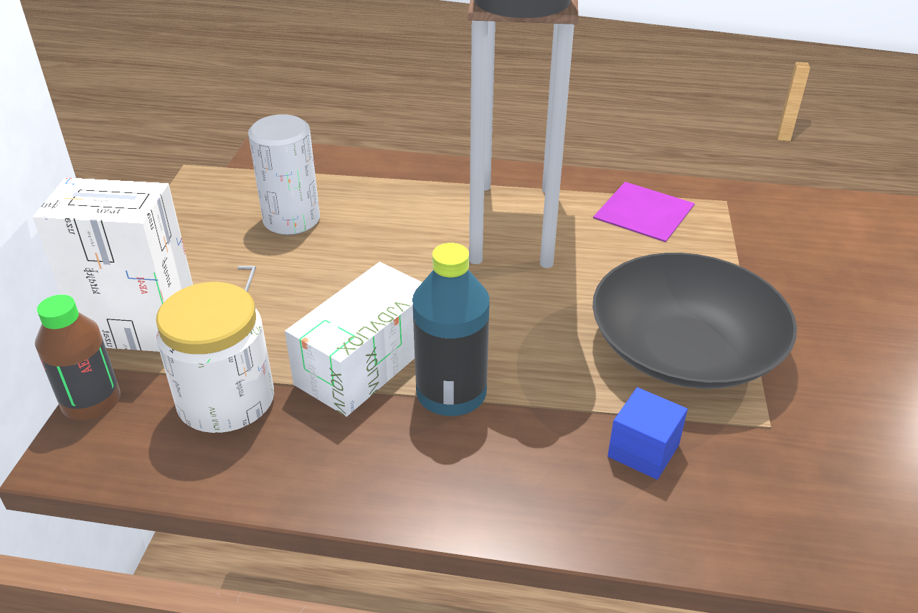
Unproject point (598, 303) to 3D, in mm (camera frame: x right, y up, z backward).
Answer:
(136, 3, -874)

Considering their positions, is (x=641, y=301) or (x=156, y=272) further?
(x=641, y=301)

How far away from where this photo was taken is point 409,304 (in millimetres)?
822

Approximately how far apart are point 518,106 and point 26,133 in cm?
204.4

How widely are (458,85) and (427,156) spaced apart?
2065 millimetres

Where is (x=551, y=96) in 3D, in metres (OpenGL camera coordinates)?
(0.104, 0.237, -1.012)

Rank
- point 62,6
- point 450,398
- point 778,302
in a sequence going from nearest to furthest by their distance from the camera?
point 450,398 → point 778,302 → point 62,6

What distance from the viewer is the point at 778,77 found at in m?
3.193

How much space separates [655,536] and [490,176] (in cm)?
52.5

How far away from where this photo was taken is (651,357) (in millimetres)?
863

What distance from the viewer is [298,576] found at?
162.5 centimetres

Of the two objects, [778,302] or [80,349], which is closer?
[80,349]

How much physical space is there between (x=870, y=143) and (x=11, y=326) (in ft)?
8.421

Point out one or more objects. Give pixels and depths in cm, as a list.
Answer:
- bottle [75, 359]: 76.3 cm
- cube [647, 433]: 73.3 cm

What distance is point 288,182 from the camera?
97.7 centimetres

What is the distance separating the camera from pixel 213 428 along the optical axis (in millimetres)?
781

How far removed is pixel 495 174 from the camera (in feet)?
3.705

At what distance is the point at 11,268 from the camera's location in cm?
118.3
